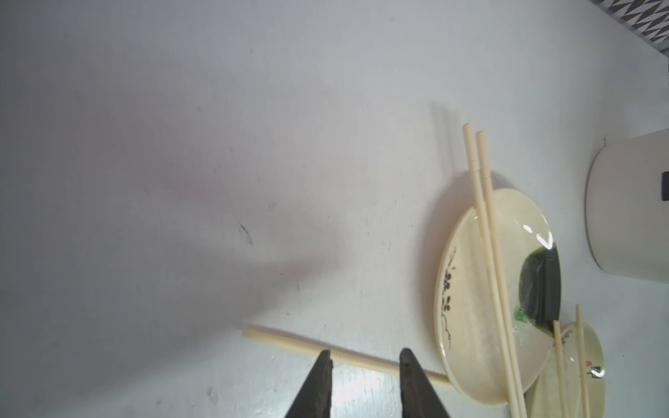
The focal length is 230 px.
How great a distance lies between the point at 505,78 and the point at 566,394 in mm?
294

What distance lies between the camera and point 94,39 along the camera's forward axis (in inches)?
3.59

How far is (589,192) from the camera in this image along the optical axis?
0.276 meters

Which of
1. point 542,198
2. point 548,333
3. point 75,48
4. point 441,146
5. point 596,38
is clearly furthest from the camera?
point 596,38

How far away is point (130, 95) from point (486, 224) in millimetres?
209

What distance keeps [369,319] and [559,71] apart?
32.5 centimetres

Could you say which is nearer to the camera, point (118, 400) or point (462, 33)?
point (118, 400)

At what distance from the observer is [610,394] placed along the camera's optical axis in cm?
31.1

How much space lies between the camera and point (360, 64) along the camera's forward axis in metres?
0.145

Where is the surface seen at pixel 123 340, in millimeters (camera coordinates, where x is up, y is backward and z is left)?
(-43, -93, 93)

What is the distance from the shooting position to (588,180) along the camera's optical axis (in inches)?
11.30

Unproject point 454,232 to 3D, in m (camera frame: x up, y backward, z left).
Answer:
(-0.004, -0.162, -0.069)

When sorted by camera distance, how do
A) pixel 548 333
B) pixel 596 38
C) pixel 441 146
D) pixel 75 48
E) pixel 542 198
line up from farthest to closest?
pixel 596 38 > pixel 542 198 > pixel 548 333 > pixel 441 146 > pixel 75 48

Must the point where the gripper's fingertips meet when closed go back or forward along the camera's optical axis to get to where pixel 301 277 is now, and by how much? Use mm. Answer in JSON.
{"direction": "forward", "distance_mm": 31}

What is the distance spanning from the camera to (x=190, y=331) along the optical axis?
10.3 centimetres

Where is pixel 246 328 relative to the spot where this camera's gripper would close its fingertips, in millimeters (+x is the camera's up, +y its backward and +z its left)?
(3, -18, 53)

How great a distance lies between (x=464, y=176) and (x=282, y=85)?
14.3 centimetres

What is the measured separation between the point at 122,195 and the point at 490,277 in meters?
0.221

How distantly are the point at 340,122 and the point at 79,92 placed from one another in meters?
0.109

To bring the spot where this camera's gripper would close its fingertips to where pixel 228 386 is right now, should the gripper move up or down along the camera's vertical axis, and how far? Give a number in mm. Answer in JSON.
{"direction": "down", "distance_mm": 21}

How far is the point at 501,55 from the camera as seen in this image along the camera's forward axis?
21.0cm

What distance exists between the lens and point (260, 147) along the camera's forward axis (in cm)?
11.8

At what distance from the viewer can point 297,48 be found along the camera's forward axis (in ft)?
0.418

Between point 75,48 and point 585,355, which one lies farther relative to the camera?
point 585,355

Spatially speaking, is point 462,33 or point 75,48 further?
point 462,33

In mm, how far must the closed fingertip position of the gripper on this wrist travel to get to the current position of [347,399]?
61

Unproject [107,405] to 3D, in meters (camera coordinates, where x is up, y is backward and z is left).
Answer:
(-0.065, -0.091, 0.097)
